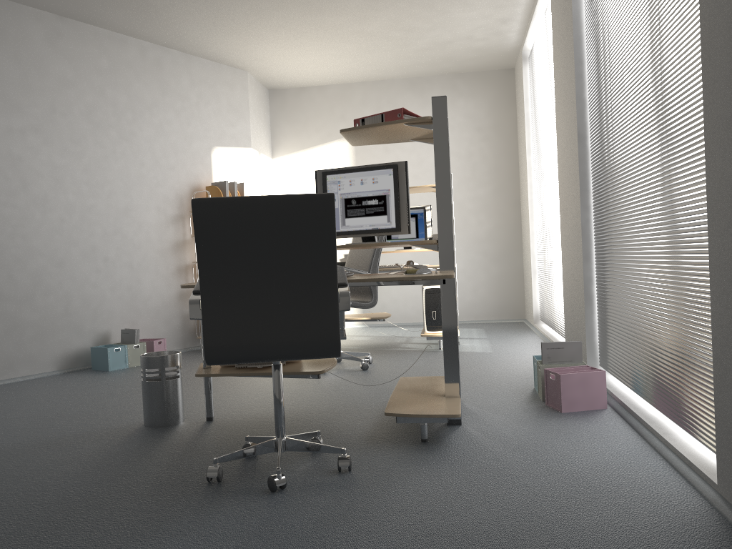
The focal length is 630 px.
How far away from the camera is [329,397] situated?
3784 millimetres

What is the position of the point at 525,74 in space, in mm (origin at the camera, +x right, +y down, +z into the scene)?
(1682, -2103, 6672)

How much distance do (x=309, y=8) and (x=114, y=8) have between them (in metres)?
1.62

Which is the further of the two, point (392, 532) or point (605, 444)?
point (605, 444)

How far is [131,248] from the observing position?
582 cm

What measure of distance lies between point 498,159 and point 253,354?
19.2ft

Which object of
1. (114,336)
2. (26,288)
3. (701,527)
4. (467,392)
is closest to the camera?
(701,527)

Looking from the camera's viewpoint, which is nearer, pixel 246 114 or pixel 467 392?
pixel 467 392

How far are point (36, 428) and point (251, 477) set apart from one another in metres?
1.63

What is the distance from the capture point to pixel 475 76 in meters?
7.53

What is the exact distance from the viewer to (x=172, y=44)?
20.1ft

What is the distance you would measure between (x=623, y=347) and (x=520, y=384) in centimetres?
75

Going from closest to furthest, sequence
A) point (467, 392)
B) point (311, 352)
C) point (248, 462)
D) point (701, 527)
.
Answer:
1. point (701, 527)
2. point (311, 352)
3. point (248, 462)
4. point (467, 392)

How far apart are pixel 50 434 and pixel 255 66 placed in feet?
15.8

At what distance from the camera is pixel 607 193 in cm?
352

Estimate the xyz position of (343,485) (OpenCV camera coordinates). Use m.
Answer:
(-0.08, 0.76, 2.28)

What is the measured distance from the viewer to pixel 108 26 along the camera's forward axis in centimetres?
562

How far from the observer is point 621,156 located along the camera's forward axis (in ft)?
10.6

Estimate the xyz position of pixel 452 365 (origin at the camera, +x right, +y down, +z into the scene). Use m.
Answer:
(0.41, 0.43, 3.02)

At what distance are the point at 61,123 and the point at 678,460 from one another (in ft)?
16.9

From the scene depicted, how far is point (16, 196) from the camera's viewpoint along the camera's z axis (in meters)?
4.99

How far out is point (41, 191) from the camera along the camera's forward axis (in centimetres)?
516
